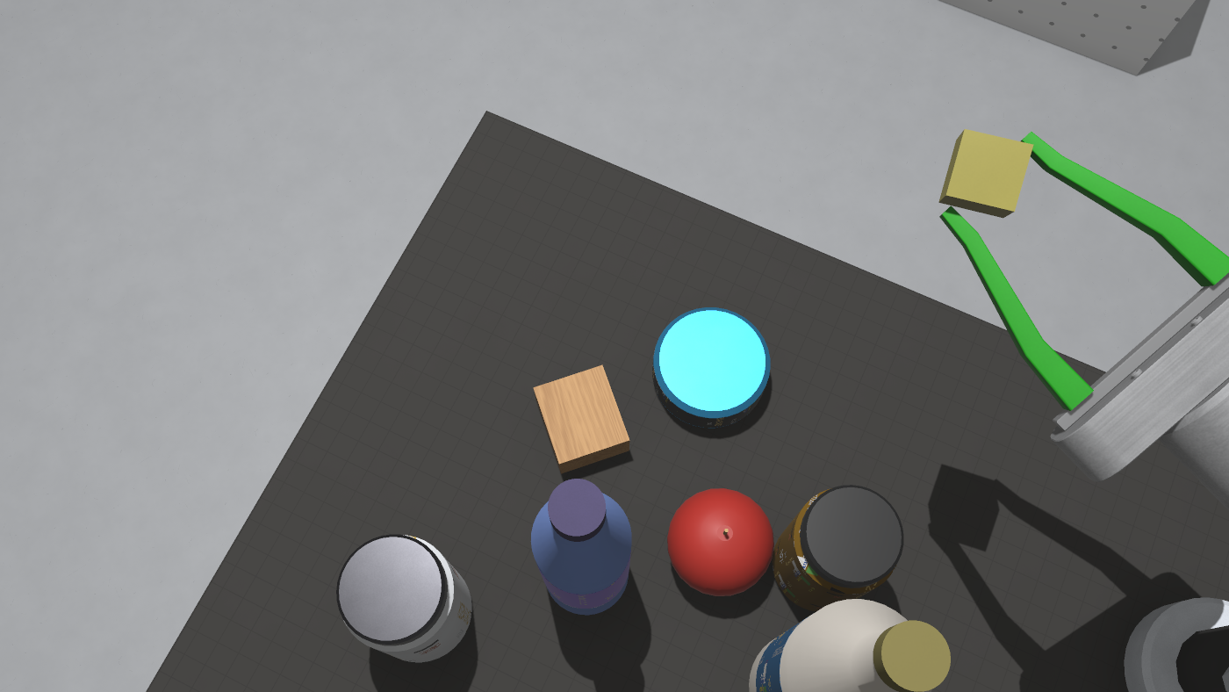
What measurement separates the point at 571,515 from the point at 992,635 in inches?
14.56

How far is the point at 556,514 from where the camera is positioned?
0.579 meters

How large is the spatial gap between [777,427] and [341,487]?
323 millimetres

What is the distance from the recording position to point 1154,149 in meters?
1.891

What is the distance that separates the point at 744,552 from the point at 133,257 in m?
1.411

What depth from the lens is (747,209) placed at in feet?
6.076

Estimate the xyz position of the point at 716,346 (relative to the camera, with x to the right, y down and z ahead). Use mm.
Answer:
(74, 0, 818)

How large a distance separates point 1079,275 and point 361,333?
4.417ft

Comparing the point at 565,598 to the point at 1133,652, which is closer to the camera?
the point at 565,598

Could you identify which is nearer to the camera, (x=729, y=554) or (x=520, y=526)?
(x=729, y=554)

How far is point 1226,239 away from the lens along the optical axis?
1836 mm

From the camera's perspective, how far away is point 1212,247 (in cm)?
50.0

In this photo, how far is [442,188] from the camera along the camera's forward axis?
0.899 metres

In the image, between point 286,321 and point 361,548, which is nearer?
point 361,548

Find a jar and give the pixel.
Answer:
[404, 598]

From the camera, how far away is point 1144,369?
49.9cm

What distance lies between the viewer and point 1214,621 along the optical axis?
75.3 centimetres

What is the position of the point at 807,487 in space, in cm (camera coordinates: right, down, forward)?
(14.0, 10.3, 81.9)

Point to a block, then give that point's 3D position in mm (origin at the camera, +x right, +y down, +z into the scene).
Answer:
(986, 173), at (168, -78, 509)
